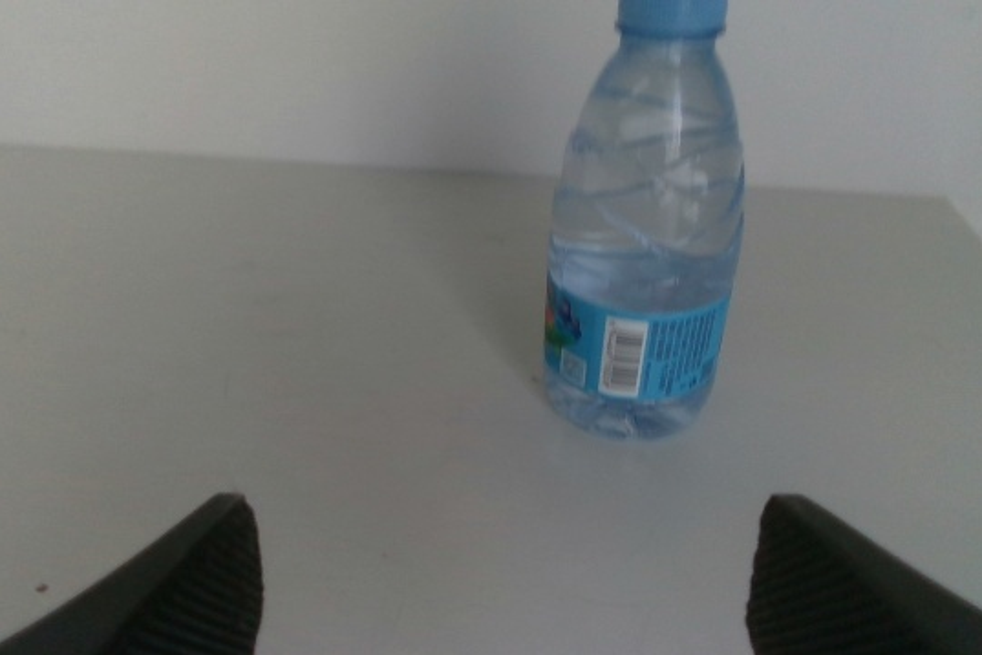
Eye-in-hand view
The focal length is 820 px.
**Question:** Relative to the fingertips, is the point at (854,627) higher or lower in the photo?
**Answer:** In the photo, the point at (854,627) appears lower than the fingertips.

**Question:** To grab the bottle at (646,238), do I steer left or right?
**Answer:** Going by the photo, right.

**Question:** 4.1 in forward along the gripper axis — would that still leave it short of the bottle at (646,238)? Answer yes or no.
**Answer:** yes

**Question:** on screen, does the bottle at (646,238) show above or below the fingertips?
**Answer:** In the picture, the bottle at (646,238) is above the fingertips.

